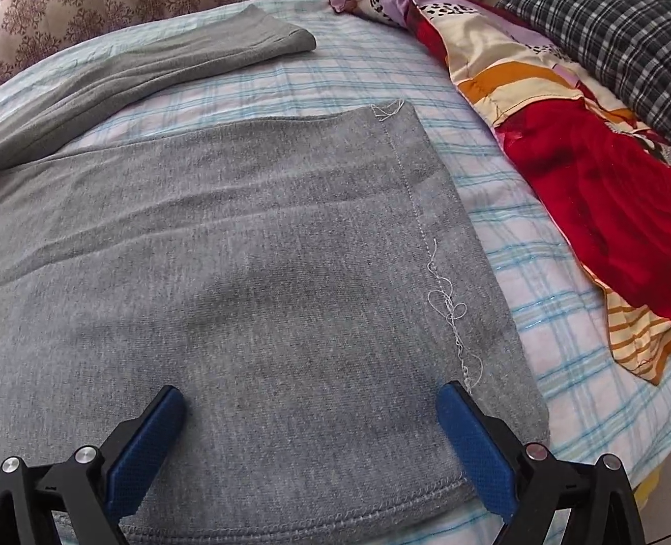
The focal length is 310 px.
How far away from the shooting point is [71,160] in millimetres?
175

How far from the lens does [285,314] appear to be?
12.5cm

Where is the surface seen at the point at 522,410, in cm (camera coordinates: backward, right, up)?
(-10.2, 7.7, -5.4)

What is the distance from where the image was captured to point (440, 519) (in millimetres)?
81

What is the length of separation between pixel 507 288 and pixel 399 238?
0.061 metres

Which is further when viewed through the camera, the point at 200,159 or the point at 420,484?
the point at 200,159

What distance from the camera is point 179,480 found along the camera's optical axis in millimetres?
82

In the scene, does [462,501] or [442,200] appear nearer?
[462,501]

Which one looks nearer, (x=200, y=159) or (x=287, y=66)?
(x=200, y=159)

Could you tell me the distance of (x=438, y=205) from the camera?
15.5 centimetres

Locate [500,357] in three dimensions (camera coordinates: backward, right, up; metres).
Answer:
(-0.116, 0.070, -0.034)

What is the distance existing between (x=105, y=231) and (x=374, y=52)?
0.337 metres

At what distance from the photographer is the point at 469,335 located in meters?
0.121

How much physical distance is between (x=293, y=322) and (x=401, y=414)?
0.183 feet

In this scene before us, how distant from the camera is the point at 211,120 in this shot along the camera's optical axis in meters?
0.215

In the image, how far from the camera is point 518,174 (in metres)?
0.201

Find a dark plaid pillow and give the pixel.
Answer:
[620,28]

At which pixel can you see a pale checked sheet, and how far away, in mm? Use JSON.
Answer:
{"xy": [543, 278], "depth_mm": 145}

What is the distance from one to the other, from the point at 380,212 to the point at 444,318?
0.061m
